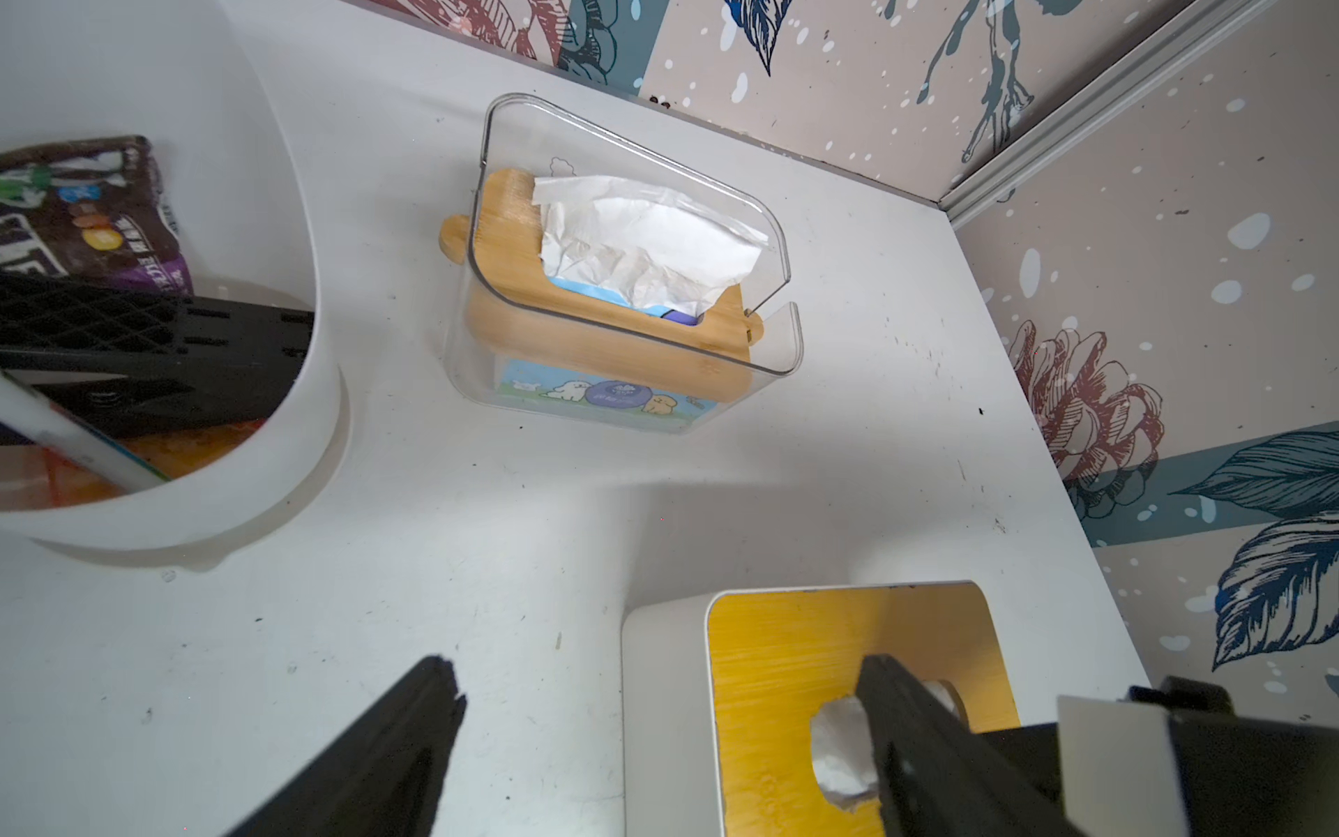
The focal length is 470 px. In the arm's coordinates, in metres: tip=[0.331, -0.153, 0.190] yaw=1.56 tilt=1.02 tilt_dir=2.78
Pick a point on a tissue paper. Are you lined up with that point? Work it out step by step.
Tissue paper: at (634, 239)
Spot straight below the gripper: (490, 664)
Gap right in the picture ~ 0.024 m
Gap up in the picture ~ 0.183 m
Picture right, in the arm's axes = (cos(yaw), sin(yaw)) = (cos(1.56), sin(1.56)) = (0.011, 1.000)
Picture up, in the arm's axes = (-sin(yaw), cos(yaw)) = (-1.000, 0.011)
Move = gap right * picture right + gap up * picture up = 0.024 * (0.011, 1.000) + 0.183 * (-1.000, 0.011) = (-0.183, 0.026) m
New position = tip + move = (0.331, -0.153) + (-0.183, 0.026) = (0.148, -0.127) m
Distance to move = sqrt((-0.183)**2 + 0.026**2) = 0.185 m
Lined up (within 0.02 m)? 0.185 >= 0.02, so no
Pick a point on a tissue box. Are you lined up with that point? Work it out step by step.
Tissue box: at (537, 335)
Spot straight below the gripper: (490, 664)
Gap right in the picture ~ -0.014 m (measured parallel to the ground, though from here the point appears right of the landing spot)
Gap up in the picture ~ 0.128 m
Picture right, in the arm's axes = (cos(yaw), sin(yaw)) = (cos(1.56), sin(1.56)) = (0.011, 1.000)
Picture up, in the arm's axes = (-sin(yaw), cos(yaw)) = (-1.000, 0.011)
Move = gap right * picture right + gap up * picture up = -0.014 * (0.011, 1.000) + 0.128 * (-1.000, 0.011) = (-0.128, -0.013) m
New position = tip + move = (0.331, -0.153) + (-0.128, -0.013) = (0.203, -0.166) m
Distance to move = sqrt((-0.128)**2 + (-0.013)**2) = 0.129 m
Lined up (within 0.02 m)? 0.129 >= 0.02, so no
